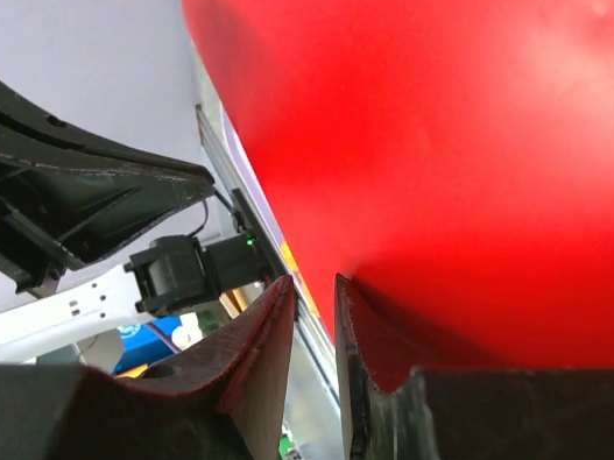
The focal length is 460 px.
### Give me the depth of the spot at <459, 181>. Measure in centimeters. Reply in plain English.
In this image, the depth of the spot at <459, 181> is roughly 8.5 centimetres.

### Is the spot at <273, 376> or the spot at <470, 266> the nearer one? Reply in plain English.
Measured from the camera, the closer of the spot at <273, 376> and the spot at <470, 266> is the spot at <470, 266>.

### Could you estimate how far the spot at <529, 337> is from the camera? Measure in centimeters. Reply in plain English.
The camera sees the spot at <529, 337> at a depth of 8.2 centimetres.

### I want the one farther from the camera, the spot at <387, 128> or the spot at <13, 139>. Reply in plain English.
Depth comparison of the spot at <387, 128> and the spot at <13, 139>: the farther is the spot at <13, 139>.

